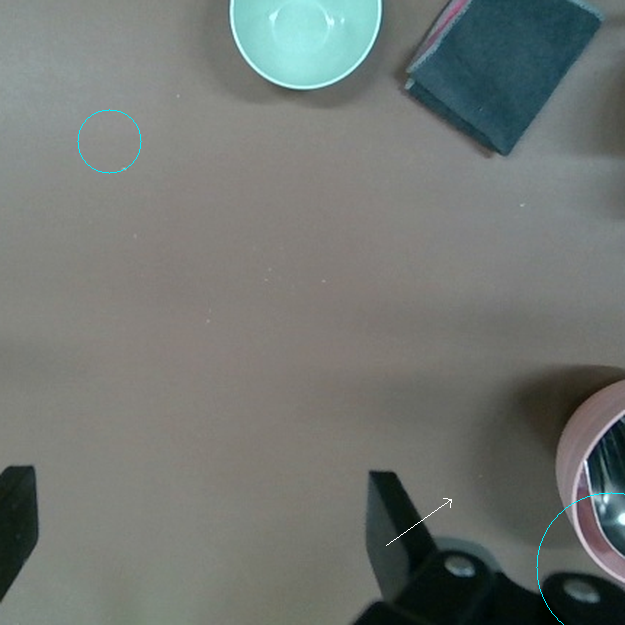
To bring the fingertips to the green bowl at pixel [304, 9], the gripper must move 0.067 m right, 0.255 m up and 0.355 m forward.
